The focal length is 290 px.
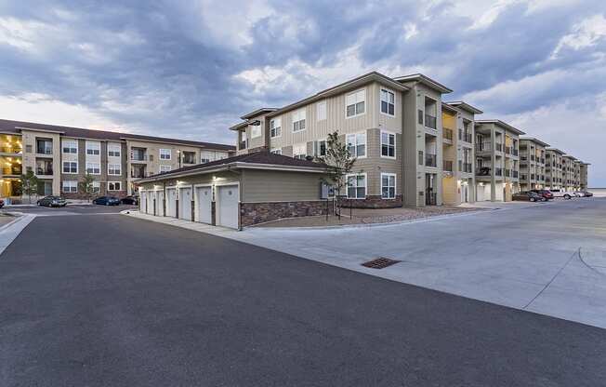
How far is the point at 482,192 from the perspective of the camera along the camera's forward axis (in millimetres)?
42438

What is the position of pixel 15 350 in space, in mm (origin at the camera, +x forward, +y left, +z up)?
(3537, 3469, -1889)

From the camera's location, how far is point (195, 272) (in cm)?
714

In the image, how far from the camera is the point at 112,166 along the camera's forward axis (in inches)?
2063

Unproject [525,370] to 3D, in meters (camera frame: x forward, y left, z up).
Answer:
(3.14, -2.38, -1.90)

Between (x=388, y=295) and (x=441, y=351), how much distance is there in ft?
6.72

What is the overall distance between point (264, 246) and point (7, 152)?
5802 centimetres

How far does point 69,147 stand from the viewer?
48.8 metres

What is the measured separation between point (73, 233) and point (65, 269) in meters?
8.49

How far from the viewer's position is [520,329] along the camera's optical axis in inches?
163

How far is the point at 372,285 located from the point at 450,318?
1870mm

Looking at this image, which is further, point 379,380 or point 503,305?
point 503,305

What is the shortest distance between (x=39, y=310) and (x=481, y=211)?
28.1 metres

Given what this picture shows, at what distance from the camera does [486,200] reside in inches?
1689

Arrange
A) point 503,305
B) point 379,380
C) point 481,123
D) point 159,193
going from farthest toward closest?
point 481,123 > point 159,193 > point 503,305 > point 379,380

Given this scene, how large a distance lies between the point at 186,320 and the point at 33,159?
5793 centimetres

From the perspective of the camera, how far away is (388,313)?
470 centimetres

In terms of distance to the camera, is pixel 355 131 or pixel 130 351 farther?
pixel 355 131

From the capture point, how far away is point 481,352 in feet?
11.5

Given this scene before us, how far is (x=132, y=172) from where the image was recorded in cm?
5297

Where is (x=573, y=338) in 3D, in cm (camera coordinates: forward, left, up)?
(389, -360, -192)

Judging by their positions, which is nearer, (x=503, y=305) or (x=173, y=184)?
(x=503, y=305)

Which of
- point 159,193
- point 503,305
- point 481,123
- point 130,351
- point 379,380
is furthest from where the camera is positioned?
point 481,123
